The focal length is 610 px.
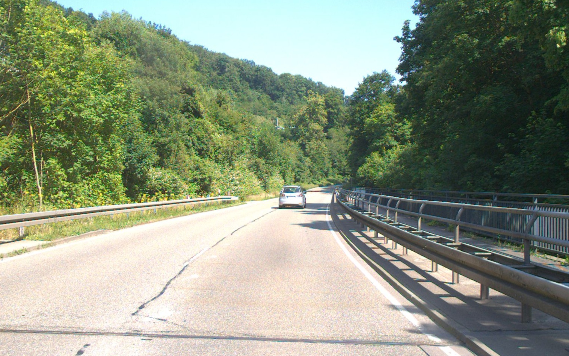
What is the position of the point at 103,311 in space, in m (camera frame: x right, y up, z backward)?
(-2.22, -1.56, -7.35)

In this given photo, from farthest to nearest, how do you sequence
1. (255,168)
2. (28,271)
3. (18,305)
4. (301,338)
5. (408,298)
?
1. (255,168)
2. (28,271)
3. (408,298)
4. (18,305)
5. (301,338)

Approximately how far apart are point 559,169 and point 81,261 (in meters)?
22.2

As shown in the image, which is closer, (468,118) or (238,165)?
(468,118)

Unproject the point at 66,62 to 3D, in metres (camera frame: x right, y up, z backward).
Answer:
(-8.51, 4.29, -23.43)

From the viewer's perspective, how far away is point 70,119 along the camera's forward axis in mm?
27506

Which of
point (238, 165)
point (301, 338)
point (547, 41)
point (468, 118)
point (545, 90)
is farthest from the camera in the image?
point (238, 165)

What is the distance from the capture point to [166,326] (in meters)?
6.66

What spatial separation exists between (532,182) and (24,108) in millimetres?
21307

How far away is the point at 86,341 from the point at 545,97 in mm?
25697

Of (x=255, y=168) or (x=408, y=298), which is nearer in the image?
(x=408, y=298)

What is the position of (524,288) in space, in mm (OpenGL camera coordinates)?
(2412, -1054, -6169)

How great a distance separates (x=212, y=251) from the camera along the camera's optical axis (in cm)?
1389

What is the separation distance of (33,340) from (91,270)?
482 centimetres

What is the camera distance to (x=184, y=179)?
53.8 meters

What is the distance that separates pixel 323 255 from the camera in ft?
45.4

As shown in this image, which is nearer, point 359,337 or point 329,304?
point 359,337

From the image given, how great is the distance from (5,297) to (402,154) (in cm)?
7193

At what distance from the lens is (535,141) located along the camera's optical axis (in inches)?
938

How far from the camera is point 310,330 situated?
653 cm

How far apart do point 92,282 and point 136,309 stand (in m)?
2.19

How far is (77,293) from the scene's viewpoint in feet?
27.5

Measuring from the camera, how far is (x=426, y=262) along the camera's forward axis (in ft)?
38.1
